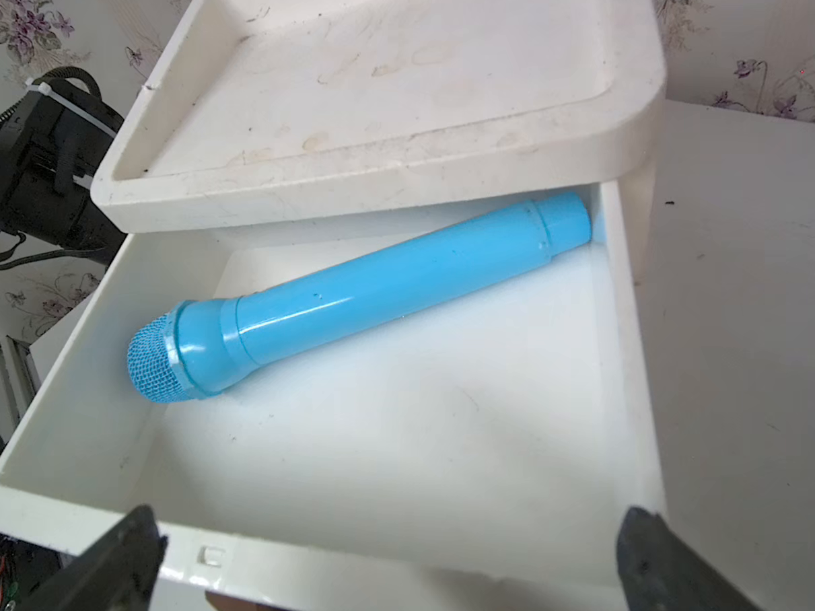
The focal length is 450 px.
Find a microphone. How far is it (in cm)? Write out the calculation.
Position in the image: (195, 352)
Opposite edges: (130, 375), (578, 198)
Apparent span = sqrt((578 - 130)**2 + (375 - 198)**2) = 482 px
Physical span ~ 22.6 cm
Distance = focal length * physical span / apparent span = 450 * 22.6 / 482 = 21.1 cm
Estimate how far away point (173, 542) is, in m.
0.138
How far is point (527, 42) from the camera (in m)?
0.203
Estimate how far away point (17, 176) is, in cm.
34.7
